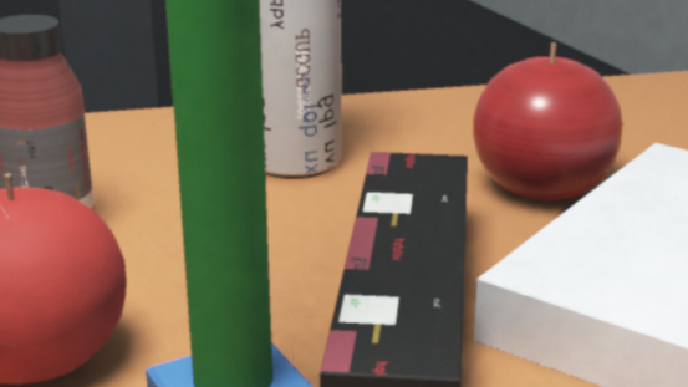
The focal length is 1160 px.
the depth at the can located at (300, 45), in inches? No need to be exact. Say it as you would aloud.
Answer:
Twenty-four inches
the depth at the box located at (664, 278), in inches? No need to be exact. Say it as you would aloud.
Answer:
Nineteen inches
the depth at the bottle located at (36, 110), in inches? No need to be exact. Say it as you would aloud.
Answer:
Twenty-one inches
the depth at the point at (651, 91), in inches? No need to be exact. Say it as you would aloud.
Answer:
Thirty-one inches
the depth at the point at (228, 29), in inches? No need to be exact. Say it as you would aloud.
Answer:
Fourteen inches
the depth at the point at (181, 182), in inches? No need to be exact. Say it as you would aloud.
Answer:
Sixteen inches
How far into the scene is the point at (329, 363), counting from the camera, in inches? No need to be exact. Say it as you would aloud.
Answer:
Sixteen inches
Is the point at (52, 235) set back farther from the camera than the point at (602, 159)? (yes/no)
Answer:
No
